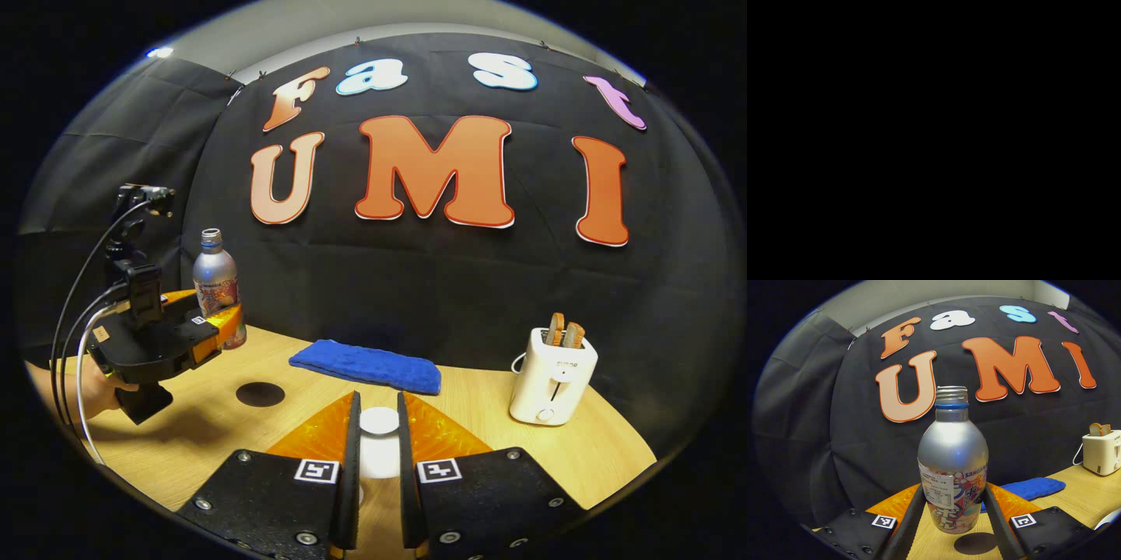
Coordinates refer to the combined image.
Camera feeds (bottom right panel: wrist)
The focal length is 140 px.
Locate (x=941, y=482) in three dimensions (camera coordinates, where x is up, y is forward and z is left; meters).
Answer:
(-0.053, 0.090, -0.004)

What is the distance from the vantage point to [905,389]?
605mm

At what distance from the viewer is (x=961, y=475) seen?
0.09 metres

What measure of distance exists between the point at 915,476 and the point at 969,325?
2.896ft

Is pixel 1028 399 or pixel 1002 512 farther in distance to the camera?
pixel 1028 399

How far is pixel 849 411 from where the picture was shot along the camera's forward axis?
71.6 cm

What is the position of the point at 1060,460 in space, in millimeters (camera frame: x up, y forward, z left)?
(-190, 352, -524)

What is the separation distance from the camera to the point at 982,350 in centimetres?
47.9

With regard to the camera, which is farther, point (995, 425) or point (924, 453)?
point (995, 425)

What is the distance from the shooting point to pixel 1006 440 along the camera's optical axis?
434mm

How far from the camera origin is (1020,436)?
0.42m

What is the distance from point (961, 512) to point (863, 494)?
0.76 m

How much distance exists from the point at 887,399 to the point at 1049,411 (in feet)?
2.35

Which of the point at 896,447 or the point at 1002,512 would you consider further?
the point at 896,447

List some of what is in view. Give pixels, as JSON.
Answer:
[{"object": "dark round coaster", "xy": [976, 542]}, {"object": "water bottle", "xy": [952, 458]}, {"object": "worktop", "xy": [1099, 496]}]

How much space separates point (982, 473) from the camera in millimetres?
94

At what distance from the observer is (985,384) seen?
1.533 ft

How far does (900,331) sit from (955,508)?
103.6 centimetres
